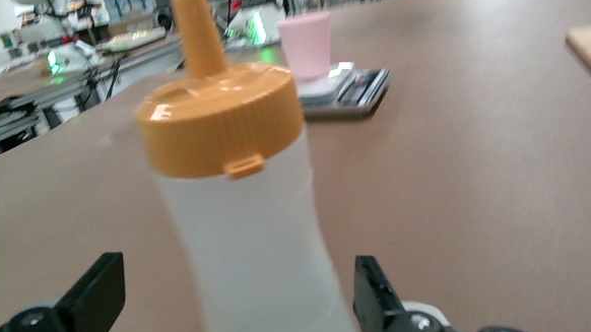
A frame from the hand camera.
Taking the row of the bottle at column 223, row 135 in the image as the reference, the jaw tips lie below it.
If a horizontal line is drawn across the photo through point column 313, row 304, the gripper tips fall above it.
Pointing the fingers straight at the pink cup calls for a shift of 64mm to the right and 132mm up.
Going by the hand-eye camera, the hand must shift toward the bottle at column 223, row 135 up.
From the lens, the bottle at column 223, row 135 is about 102mm away.
